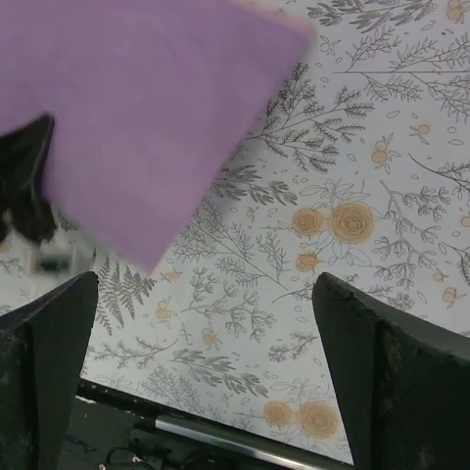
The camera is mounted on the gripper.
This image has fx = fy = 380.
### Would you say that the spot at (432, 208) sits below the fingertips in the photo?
No

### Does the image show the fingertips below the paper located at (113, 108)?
Yes

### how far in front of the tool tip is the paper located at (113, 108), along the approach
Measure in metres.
Around 0.270 m

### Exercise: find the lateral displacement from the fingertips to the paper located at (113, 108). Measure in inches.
3.6 in left

